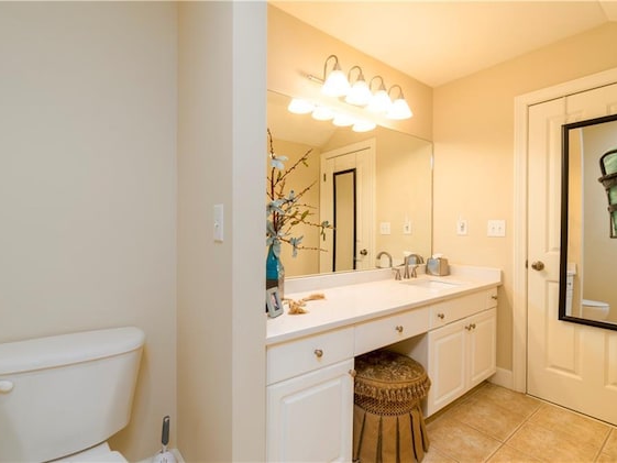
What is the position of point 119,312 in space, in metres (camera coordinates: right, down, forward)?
(-0.82, 0.35, 1.30)

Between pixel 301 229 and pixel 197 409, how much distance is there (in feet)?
3.42

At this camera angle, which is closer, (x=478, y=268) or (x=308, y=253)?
(x=308, y=253)

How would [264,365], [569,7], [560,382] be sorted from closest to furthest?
[264,365] < [569,7] < [560,382]

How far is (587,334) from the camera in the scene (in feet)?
6.30

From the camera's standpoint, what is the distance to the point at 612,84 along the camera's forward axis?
1.82 metres

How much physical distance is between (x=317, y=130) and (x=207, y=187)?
1.01 m

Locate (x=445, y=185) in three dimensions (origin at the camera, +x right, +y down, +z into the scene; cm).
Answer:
(112, -38, 253)

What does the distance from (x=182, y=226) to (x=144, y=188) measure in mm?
232

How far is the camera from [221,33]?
3.31ft

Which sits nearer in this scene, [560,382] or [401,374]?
[401,374]

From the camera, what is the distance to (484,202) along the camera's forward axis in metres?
2.32

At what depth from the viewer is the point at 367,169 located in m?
2.17

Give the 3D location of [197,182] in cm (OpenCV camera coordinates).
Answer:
(-45, -20, 121)

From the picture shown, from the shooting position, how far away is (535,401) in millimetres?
2069

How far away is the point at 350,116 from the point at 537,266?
1.62 metres

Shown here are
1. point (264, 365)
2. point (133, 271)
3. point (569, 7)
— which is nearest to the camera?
point (264, 365)

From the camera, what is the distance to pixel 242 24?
944mm

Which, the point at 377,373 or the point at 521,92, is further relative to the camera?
the point at 521,92

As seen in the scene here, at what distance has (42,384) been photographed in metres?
0.98

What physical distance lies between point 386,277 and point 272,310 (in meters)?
1.24

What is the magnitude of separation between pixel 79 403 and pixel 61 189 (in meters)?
0.79

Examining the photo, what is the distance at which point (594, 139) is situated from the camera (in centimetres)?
188
